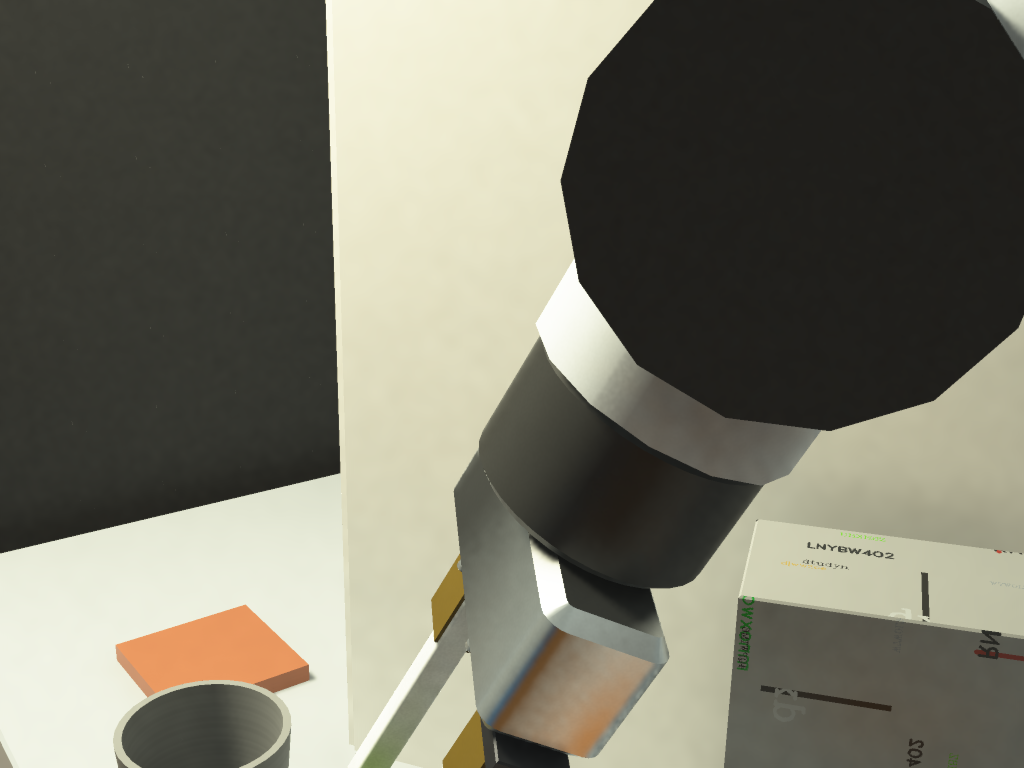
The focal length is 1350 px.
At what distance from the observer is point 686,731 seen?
23.30 inches

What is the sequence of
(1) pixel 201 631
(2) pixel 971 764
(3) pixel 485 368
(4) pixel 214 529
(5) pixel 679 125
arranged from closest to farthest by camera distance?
(5) pixel 679 125
(2) pixel 971 764
(3) pixel 485 368
(1) pixel 201 631
(4) pixel 214 529

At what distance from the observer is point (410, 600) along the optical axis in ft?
2.04

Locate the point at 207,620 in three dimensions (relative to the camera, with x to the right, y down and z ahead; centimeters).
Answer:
(-17.2, 13.3, 75.9)

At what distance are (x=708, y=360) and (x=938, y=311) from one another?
1.86 inches

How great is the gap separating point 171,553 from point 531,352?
22.39 inches

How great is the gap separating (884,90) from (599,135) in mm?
56

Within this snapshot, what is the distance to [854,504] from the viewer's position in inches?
20.85

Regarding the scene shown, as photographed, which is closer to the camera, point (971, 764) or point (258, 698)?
point (971, 764)

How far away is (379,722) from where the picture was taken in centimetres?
43.3

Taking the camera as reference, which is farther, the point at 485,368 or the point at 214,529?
the point at 214,529

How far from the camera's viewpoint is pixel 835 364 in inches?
10.88

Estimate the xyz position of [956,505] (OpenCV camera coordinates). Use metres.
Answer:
(0.170, 0.046, 0.515)

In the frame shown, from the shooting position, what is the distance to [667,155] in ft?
0.89

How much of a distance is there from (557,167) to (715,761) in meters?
0.27

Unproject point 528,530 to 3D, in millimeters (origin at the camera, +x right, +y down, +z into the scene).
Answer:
(4, 36, 333)

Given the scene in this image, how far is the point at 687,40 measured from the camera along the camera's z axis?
10.35 inches

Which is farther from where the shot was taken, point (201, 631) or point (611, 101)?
point (201, 631)

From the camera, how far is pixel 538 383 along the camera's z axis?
0.33 metres

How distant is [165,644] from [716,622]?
32.5 cm

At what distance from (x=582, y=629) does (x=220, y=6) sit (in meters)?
0.64

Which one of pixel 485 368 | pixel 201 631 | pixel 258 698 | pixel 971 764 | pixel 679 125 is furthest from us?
pixel 201 631

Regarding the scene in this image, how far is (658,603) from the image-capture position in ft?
1.89
